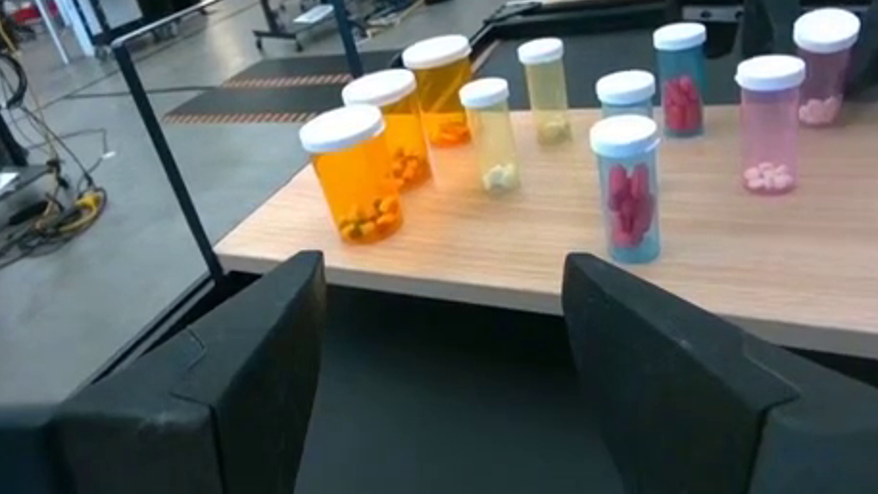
Q1. What move in the plane perpendicular to the gripper's axis makes the tool tip face the pink bottle at (771,75) head-on, in cm? Answer in a sentence.
A1. The alignment correction needed for the pink bottle at (771,75) in the end effector's frame is 15.5 cm right and 0.2 cm up.

Q2. how far forward along the gripper's pointing direction is the pink bottle at (771,75) relative to the finger tips
In cm, please. Answer in a sentence.
A2. Counting only the direction the gripper points, the pink bottle at (771,75) is ahead of the jaw tips by 17.0 cm.

